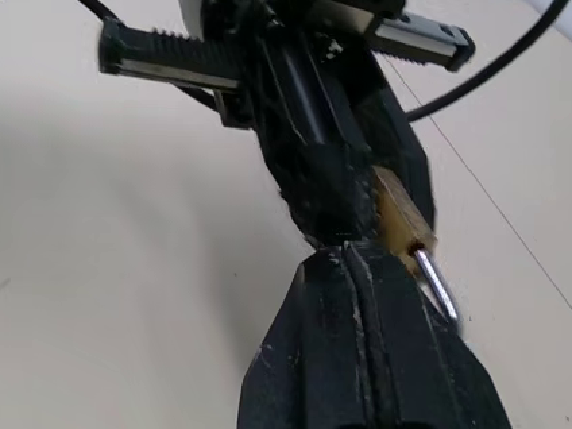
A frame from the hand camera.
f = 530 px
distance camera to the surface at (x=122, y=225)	29.8 centimetres
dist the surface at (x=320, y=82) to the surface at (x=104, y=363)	17.4 centimetres
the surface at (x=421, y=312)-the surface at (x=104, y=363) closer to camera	the surface at (x=421, y=312)
